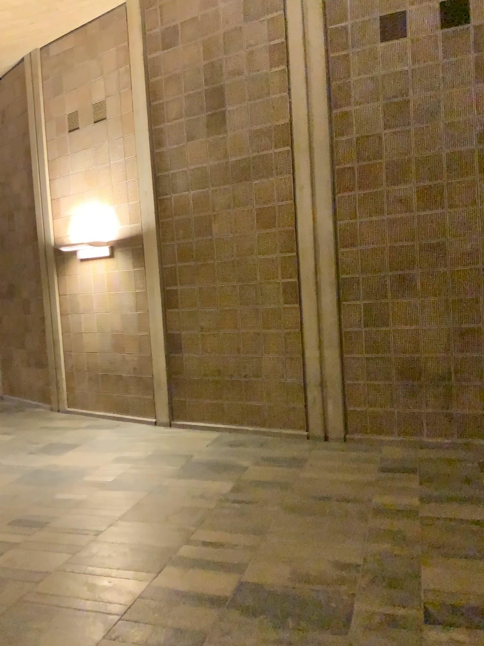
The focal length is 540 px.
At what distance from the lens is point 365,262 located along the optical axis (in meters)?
4.97

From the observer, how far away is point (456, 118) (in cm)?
458

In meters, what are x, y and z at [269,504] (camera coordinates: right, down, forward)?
(0.20, 1.31, 3.70)

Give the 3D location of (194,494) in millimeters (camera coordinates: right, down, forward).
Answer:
(-346, 1319, 3955)

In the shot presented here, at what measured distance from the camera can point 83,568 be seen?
9.77ft

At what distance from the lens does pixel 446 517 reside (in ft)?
11.0

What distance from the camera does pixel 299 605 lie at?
2.52m

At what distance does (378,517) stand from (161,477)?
1788 millimetres

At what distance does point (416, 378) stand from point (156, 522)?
2654 millimetres

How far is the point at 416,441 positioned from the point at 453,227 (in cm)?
194

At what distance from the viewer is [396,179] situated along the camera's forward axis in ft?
15.8

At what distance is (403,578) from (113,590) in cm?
147

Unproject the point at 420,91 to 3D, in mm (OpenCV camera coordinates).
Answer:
(1584, -1978, 4707)

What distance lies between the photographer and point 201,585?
2740 mm

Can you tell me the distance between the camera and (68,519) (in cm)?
362

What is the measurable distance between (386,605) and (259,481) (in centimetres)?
175

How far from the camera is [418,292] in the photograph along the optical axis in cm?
480
